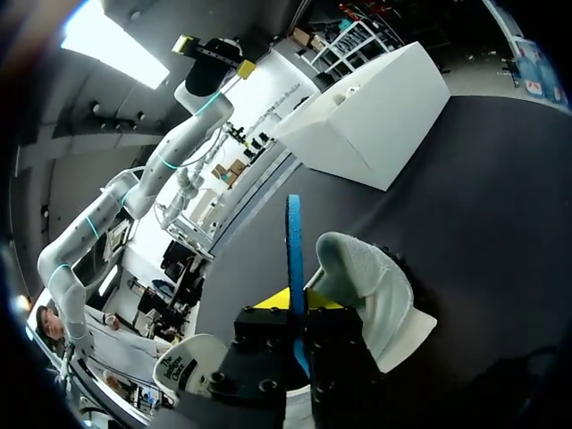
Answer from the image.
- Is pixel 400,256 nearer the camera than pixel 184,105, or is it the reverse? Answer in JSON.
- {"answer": "pixel 400,256"}
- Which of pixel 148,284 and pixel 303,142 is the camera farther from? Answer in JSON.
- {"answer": "pixel 148,284"}
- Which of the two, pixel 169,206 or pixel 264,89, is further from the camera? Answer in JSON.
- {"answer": "pixel 264,89"}
